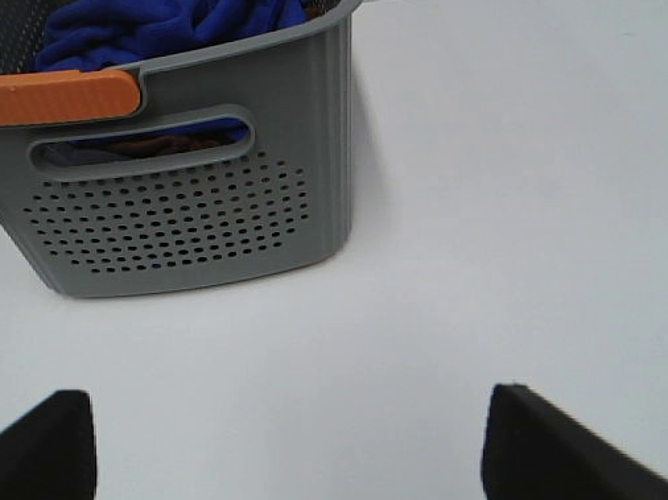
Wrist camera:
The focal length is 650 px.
The basket at (186, 199), left or right of the fingertips, and how much?
(1) left 0.06 m
(2) right 0.06 m
(1) left 0.06 m
The orange handle at (0, 96), left or right of the fingertips, and how much?
(1) left 0.13 m
(2) right 0.13 m
(1) left 0.13 m
How far past the fingertips, in the pointing direction, is the basket at (186, 199)?
(1) 0.16 m
(2) 0.46 m
(3) 0.27 m
(3) 0.27 m
